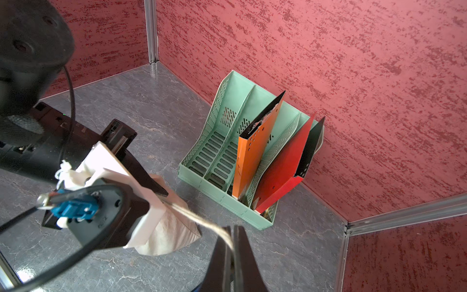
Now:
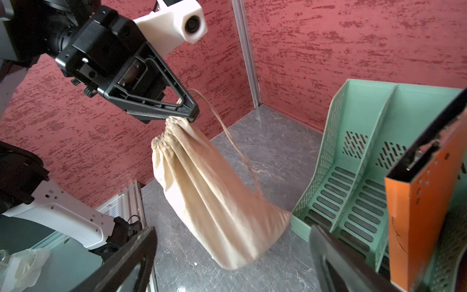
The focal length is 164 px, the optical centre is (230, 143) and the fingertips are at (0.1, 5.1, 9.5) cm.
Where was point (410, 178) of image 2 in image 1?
[248, 137]
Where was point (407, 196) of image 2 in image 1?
[245, 145]
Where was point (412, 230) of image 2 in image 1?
[244, 164]
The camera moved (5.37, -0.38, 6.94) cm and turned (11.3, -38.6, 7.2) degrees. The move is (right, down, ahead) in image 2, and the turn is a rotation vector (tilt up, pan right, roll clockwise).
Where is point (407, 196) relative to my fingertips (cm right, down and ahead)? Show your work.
Match in image 1: (245, 145)
Lens distortion: small, but non-square pixels can throw off triangulation
Estimated depth: about 16.6 cm
Right of the camera: about 18.0 cm
Down from the camera: about 5.0 cm
Offset = (right, down, depth) - fingertips = (18.0, 5.0, 16.6) - (0.1, 5.1, 9.5) = (17.9, -0.1, 7.1) cm
Would closing now pinch that exact spot? no
